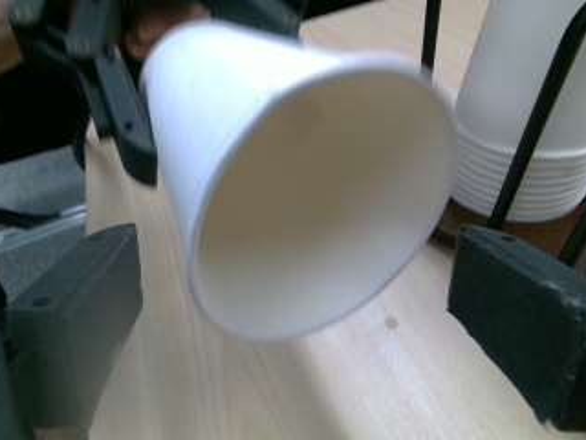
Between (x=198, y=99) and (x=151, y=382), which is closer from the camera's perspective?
(x=198, y=99)

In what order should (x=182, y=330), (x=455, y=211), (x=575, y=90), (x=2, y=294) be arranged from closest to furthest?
1. (x=575, y=90)
2. (x=182, y=330)
3. (x=455, y=211)
4. (x=2, y=294)

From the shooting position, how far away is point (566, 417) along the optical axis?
0.069 m

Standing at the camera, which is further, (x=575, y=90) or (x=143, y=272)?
(x=143, y=272)

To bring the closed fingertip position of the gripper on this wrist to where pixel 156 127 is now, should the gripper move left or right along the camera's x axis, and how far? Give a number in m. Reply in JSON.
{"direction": "left", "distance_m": 0.037}

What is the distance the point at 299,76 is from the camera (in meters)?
0.066

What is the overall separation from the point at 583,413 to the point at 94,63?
0.147 m

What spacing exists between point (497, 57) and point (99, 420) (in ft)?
0.793

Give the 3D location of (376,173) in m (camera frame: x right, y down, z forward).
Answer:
(0.023, -0.013, 0.114)

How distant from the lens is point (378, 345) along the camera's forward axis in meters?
0.191

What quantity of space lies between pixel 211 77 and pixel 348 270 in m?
0.065

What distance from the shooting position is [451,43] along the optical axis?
0.408m

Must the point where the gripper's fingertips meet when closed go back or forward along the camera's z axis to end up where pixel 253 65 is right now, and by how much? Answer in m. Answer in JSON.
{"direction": "back", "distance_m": 0.034}

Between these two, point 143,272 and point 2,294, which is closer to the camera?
point 143,272

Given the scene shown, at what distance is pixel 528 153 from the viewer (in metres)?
0.175

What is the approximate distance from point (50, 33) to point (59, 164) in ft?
5.261

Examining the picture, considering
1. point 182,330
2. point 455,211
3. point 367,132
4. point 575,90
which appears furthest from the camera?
point 455,211

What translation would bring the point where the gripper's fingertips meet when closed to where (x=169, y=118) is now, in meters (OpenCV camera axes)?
(-0.030, -0.032, -0.015)

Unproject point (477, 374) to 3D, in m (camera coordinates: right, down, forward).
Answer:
(0.079, 0.067, 0.178)

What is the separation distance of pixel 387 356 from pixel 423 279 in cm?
4.9

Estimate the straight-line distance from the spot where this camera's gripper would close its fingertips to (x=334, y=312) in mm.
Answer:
23

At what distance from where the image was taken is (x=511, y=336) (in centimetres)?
7.9

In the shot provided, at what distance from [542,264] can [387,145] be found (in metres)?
0.046

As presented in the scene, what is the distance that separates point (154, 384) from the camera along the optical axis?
185 mm

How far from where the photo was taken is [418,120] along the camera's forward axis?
9.6 cm

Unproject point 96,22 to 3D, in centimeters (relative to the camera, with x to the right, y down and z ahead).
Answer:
(-6.5, -6.6, 12.6)

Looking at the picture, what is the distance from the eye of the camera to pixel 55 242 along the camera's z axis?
1165 millimetres
